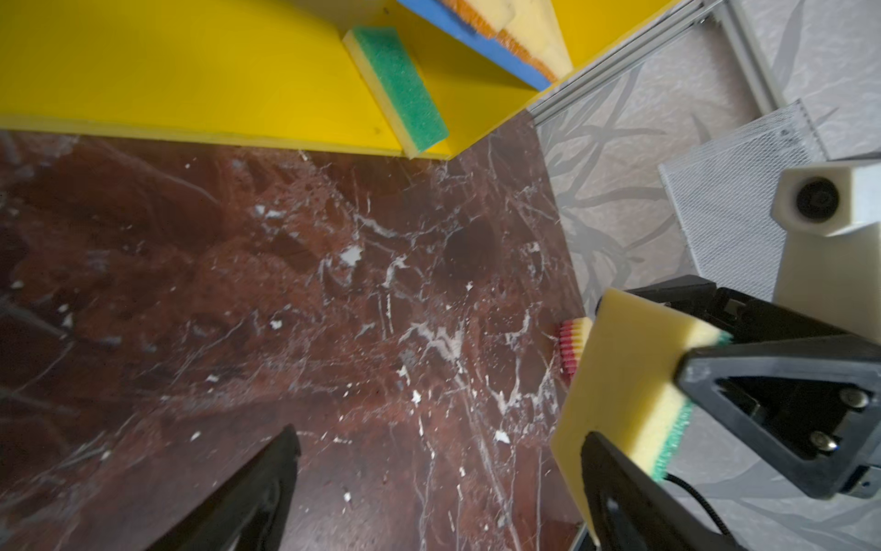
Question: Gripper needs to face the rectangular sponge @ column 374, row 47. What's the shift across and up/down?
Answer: 5.6 centimetres to the left / 13.7 centimetres up.

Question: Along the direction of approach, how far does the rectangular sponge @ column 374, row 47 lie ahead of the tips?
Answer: About 29.1 centimetres.

